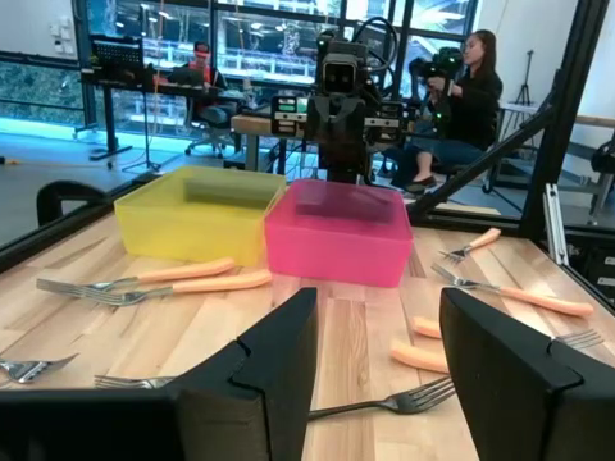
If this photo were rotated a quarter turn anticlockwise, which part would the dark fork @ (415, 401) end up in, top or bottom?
top
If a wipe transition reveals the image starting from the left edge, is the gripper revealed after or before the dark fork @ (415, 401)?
before
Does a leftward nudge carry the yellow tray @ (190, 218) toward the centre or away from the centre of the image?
away from the centre
